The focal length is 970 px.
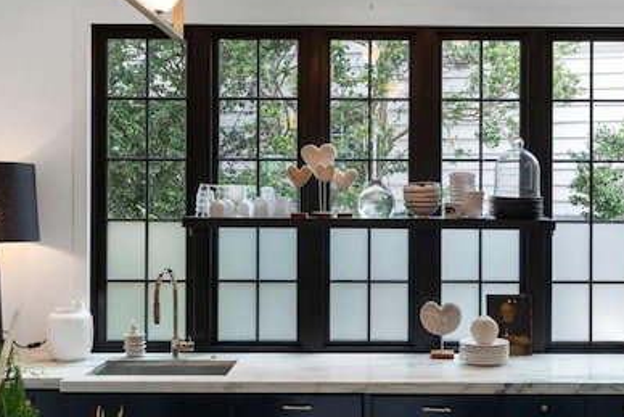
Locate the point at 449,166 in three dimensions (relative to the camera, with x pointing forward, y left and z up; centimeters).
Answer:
(434, -62, 19)

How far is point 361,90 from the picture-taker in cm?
436

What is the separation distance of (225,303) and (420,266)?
2.92 feet

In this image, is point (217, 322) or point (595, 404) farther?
point (217, 322)

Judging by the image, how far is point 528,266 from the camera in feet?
14.2

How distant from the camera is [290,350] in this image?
4.38m

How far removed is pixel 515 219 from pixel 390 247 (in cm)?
76

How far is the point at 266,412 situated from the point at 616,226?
1.78 meters

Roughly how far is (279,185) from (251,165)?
0.50ft

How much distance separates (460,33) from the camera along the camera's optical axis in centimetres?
429

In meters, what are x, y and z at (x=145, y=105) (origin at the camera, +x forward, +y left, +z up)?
(4.40, 0.74, 0.46)

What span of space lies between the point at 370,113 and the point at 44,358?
68.8 inches

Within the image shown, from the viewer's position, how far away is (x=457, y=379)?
3712mm

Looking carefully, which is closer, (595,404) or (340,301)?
(595,404)

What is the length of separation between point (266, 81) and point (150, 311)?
1.15m

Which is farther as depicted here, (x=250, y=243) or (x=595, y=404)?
(x=250, y=243)

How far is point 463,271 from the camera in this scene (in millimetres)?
4378

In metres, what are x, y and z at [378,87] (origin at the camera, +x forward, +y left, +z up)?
(4.35, -0.30, 0.54)

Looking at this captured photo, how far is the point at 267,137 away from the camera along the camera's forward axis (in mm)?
4371

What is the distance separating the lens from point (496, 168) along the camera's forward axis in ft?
13.8

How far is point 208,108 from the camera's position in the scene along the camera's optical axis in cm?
436
